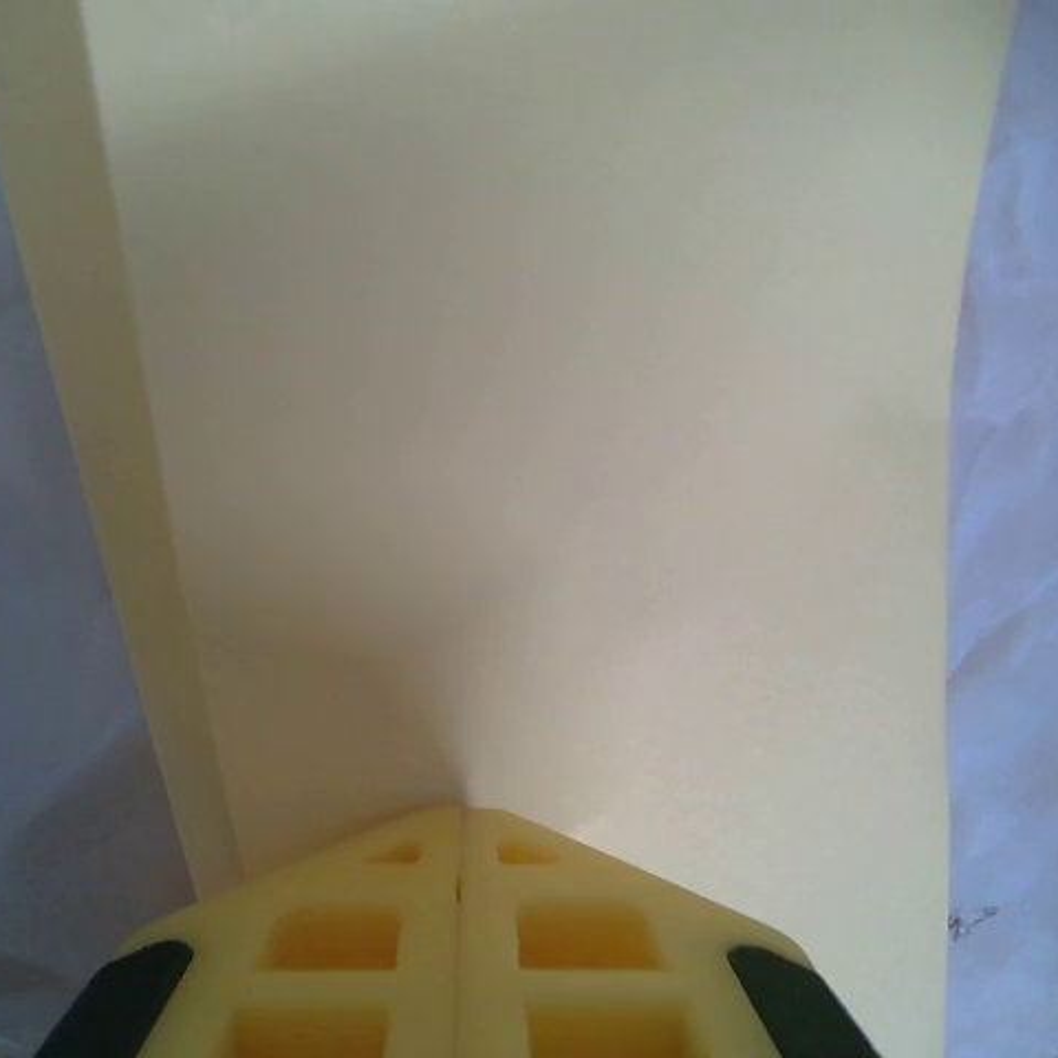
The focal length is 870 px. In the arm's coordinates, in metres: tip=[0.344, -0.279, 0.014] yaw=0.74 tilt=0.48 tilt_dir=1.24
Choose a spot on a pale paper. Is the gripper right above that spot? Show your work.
Pale paper: at (527, 446)
Spot straight below the gripper: (458, 850)
Gap right in the picture ≈ 0.006 m
Gap up in the picture ≈ 0.044 m
Picture right, in the arm's axes = (cos(yaw), sin(yaw)) = (cos(0.74), sin(0.74)) = (0.738, 0.674)
Picture up, in the arm's axes = (-sin(yaw), cos(yaw)) = (-0.674, 0.738)
Move = gap right · picture right + gap up · picture up = 0.006 · (0.738, 0.674) + 0.044 · (-0.674, 0.738) = (-0.025, 0.037) m
Goal = tip + move = (0.344, -0.279) + (-0.025, 0.037) = (0.319, -0.242) m
Distance to move = √((-0.025)² + 0.037²) = 0.045 m
Lined up (within 0.02 m)? 0.045 ≥ 0.02, so no
